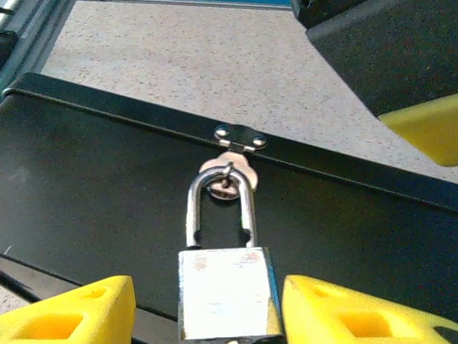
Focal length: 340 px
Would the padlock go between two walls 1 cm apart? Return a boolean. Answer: false
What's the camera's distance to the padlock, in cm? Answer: 9.6 cm
